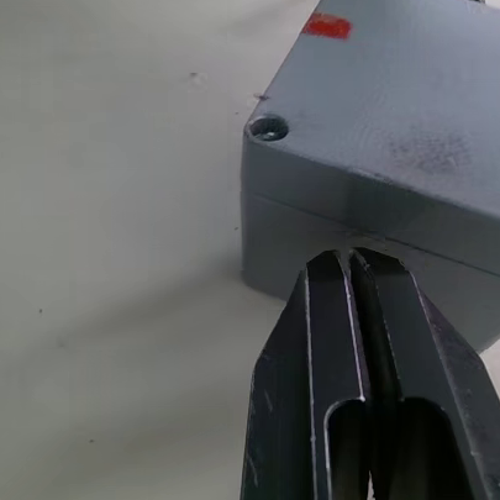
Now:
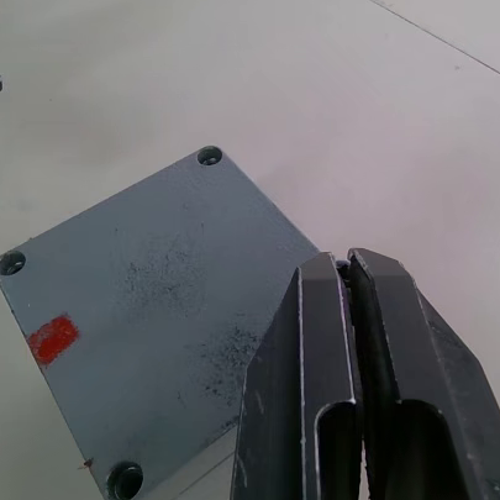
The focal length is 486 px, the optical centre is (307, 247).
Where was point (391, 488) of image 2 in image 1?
on the gripper
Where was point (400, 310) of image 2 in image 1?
on the gripper
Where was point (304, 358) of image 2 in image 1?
on the gripper
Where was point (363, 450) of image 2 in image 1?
on the gripper
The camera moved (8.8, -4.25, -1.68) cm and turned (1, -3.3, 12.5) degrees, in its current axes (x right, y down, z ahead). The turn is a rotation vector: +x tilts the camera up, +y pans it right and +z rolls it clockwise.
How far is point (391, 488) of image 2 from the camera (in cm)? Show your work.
In image 1: it moves with the camera, so can't triangulate
Depth ≈ 6.6 cm
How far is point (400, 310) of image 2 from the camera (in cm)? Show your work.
In image 1: it moves with the camera, so can't triangulate
Depth ≈ 7.2 cm
